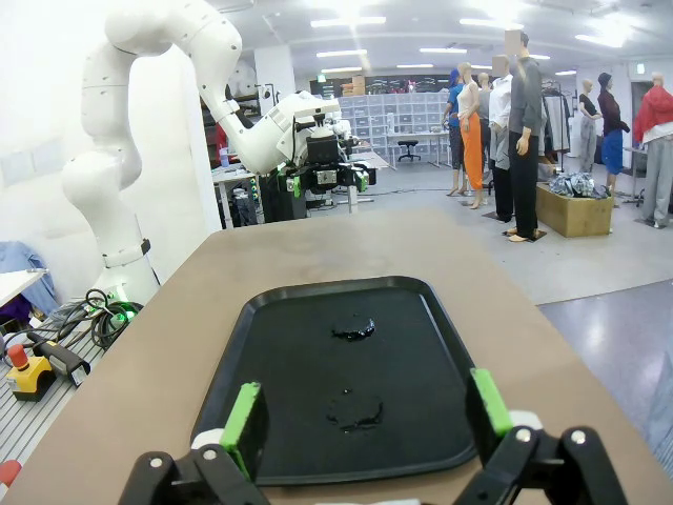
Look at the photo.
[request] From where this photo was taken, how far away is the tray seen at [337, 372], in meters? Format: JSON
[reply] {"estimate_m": 0.364}
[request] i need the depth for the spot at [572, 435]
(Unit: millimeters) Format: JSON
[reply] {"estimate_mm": 80}
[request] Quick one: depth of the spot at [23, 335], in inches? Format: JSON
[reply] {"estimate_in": 28.5}
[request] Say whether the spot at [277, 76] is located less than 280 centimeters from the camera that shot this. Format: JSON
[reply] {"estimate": false}
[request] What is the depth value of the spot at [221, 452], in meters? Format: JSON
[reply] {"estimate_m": 0.091}
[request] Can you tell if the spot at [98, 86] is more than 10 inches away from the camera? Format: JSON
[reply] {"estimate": true}
